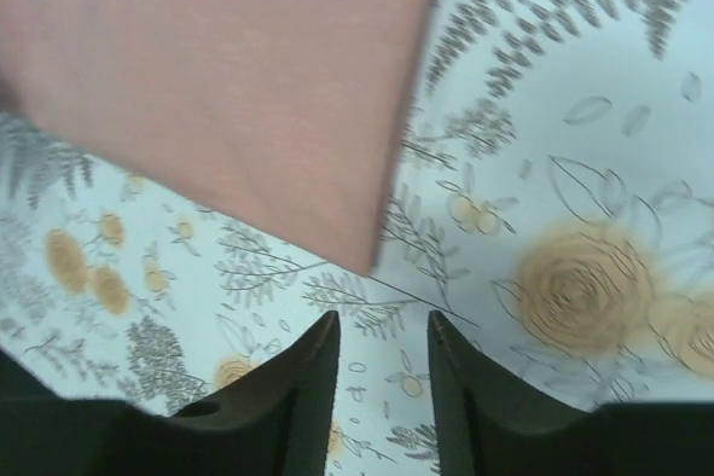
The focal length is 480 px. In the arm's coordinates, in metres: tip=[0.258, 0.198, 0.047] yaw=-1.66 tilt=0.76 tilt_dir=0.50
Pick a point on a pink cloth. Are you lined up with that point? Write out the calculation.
Pink cloth: pixel (245, 86)
Spot straight below the gripper: (426, 290)
Offset right in the picture: about -0.075 m
Offset up in the picture: about 0.076 m
Picture right, in the arm's axes = (cos(yaw), sin(yaw)) = (cos(-1.66), sin(-1.66)) = (-0.089, -0.996)
Picture up, in the arm's axes = (-sin(yaw), cos(yaw)) = (0.996, -0.089)
Move = offset right * picture right + offset up * picture up = -0.075 * (-0.089, -0.996) + 0.076 * (0.996, -0.089) = (0.082, 0.068) m
Goal = tip + move = (0.258, 0.198) + (0.082, 0.068) = (0.340, 0.266) m
Distance to move = sqrt(0.082^2 + 0.068^2) = 0.107 m
Lined up (within 0.02 m)? 0.107 >= 0.02, so no
